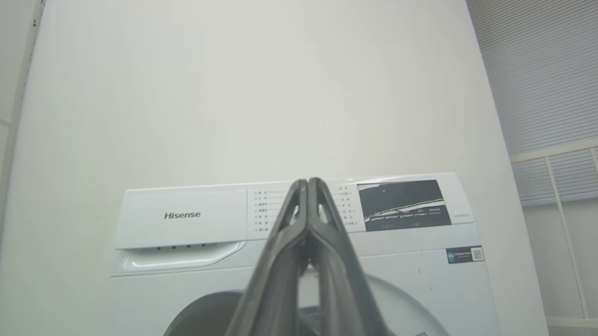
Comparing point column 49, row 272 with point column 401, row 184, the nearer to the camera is point column 401, row 184.
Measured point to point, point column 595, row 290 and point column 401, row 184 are 175.6 centimetres apart.
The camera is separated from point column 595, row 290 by 137.8 centimetres.
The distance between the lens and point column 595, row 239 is 143.0 centimetres.
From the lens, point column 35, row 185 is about 97.9 centimetres away.
